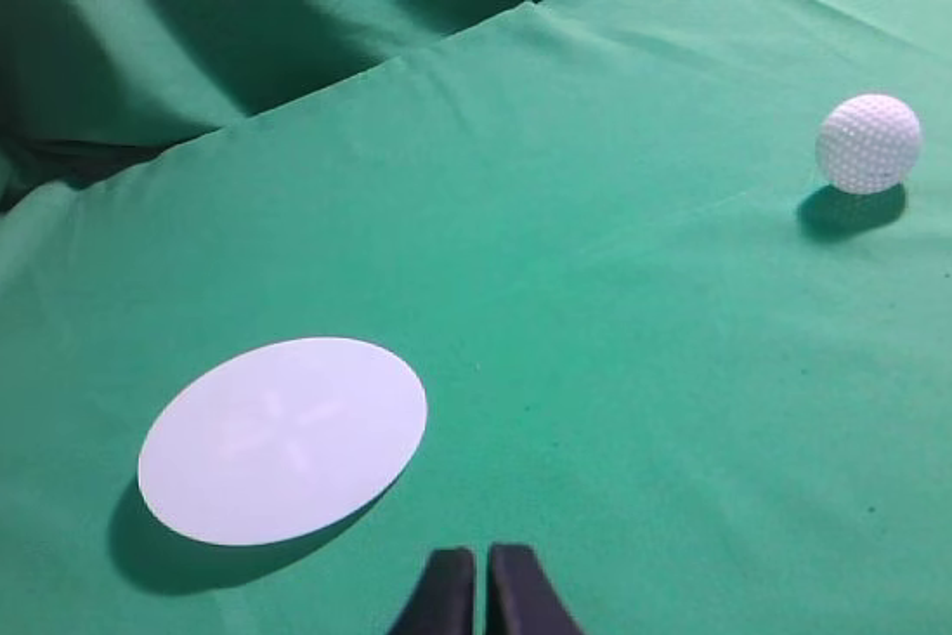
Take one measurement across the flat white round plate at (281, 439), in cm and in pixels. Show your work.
True size ≈ 11.6 cm
Edges: (139, 489), (425, 393)
Size in the image = √((425 − 139)² + (489 − 393)²) = 302 px
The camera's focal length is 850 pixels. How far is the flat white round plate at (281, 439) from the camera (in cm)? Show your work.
Distance from the camera = focal length × true size ÷ size in the image = 850 × 11.6 ÷ 302 = 32.6 cm
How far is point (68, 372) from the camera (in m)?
0.440
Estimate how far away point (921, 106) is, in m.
0.394
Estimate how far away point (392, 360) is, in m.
0.362
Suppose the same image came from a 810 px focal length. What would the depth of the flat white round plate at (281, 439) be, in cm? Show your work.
Distance from the camera = focal length × true size ÷ size in the image = 810 × 11.6 ÷ 302 = 31.1 cm
